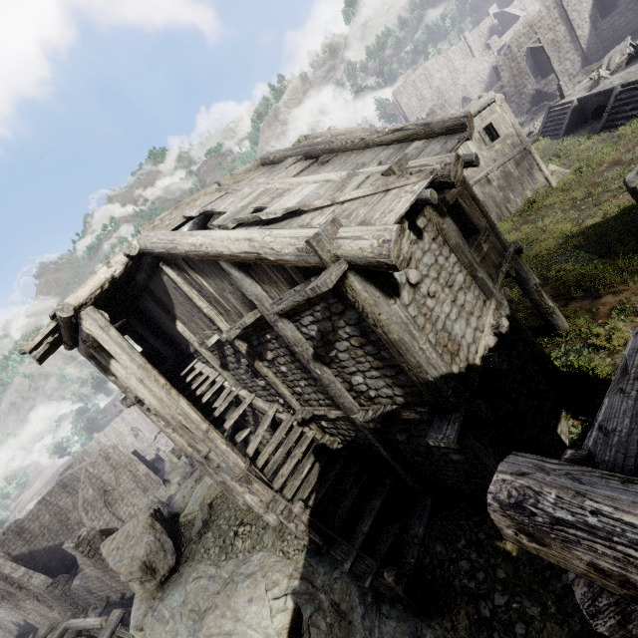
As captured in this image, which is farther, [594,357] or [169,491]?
[169,491]

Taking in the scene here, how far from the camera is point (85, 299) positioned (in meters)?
6.78

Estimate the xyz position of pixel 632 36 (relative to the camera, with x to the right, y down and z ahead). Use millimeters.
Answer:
(30590, -27575, 31125)

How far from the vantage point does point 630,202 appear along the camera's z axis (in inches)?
432

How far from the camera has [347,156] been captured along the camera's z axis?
7961 mm

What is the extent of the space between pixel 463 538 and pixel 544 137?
96.4 ft

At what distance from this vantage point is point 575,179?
50.1 ft

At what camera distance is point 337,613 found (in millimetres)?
7047

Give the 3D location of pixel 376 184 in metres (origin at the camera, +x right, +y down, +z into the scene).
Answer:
(0.98, -2.30, 5.46)

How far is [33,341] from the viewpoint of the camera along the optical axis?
6.62m

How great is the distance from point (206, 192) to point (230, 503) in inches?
465

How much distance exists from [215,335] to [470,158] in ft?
23.3

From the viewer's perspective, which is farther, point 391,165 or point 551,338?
point 551,338

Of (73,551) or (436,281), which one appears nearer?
(436,281)

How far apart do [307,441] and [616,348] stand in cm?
780

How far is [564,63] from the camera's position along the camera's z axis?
3362 cm

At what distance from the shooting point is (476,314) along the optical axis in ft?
19.5

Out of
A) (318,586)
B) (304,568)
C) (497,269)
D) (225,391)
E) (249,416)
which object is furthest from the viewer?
(249,416)

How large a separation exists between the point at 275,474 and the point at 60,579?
26319 mm

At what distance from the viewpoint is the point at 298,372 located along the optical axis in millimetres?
7562

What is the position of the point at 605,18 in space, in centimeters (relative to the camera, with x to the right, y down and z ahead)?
(2862, -3002, 3186)

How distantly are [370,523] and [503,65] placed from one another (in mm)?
46134

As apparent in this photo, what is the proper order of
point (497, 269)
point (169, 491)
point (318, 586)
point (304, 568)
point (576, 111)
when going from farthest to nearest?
1. point (169, 491)
2. point (576, 111)
3. point (304, 568)
4. point (318, 586)
5. point (497, 269)
